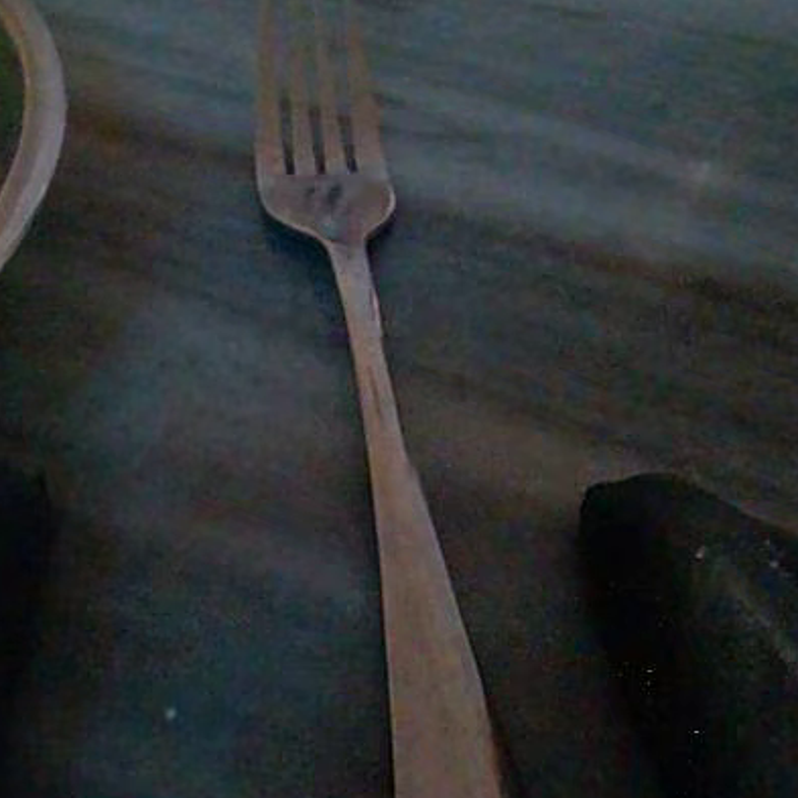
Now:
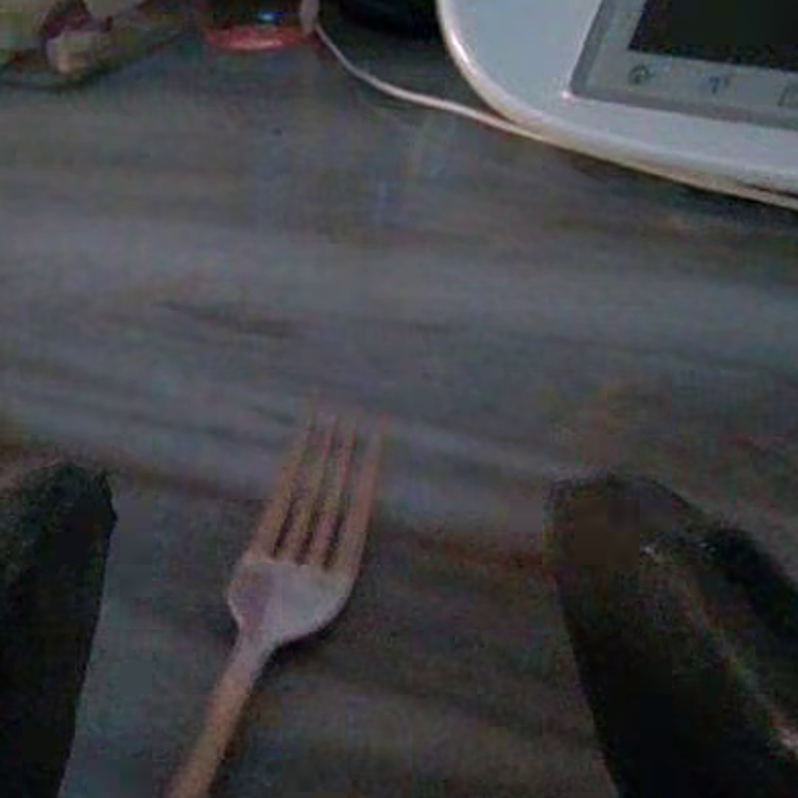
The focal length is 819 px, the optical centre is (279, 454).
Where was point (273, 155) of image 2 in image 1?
out of view
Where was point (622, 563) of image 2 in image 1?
on the gripper
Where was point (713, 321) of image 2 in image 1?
out of view
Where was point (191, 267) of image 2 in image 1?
out of view
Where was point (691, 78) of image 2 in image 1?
out of view
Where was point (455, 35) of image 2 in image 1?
out of view
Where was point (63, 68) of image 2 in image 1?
out of view
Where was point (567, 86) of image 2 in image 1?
out of view
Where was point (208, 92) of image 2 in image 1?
out of view
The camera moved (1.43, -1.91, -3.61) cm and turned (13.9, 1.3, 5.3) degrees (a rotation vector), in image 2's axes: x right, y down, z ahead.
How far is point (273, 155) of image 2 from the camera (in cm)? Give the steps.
Match in image 1: out of view, so can't triangulate
Depth by eye ≈ 32.0 cm
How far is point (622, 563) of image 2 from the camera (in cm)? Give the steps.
Match in image 1: it moves with the camera, so can't triangulate
Depth by eye ≈ 8.2 cm
